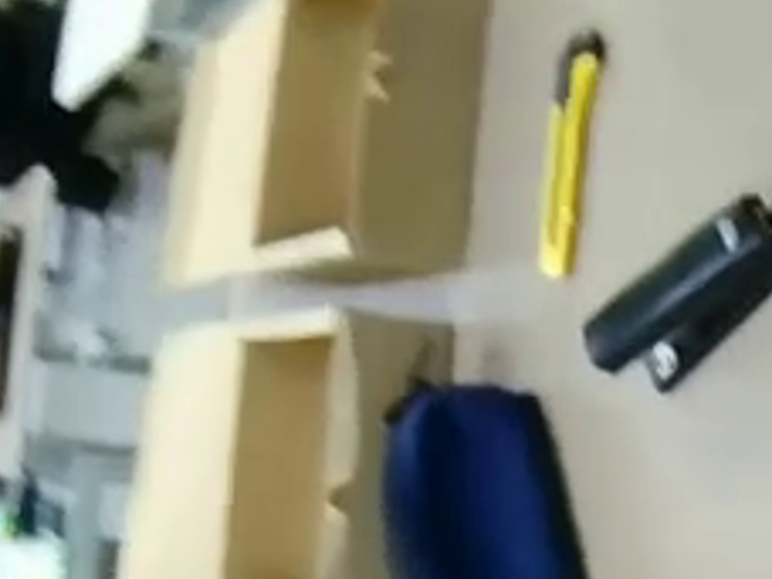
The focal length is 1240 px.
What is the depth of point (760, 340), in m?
0.569
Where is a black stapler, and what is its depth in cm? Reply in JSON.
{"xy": [678, 313], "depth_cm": 57.3}
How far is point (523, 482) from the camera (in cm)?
68.1
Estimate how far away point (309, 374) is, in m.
0.971
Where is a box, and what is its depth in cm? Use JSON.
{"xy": [279, 133], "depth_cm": 96.7}
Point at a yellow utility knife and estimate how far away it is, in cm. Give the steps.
Pixel: (587, 52)
Edge pixels: (548, 276), (585, 31)
Size in pixels = √((585 - 548)² + (276 - 31)²) = 248 px
Real size ≈ 14.7 cm
Distance = focal length · real size / size in pixels = 1240 · 14.7 / 248 = 73.5 cm
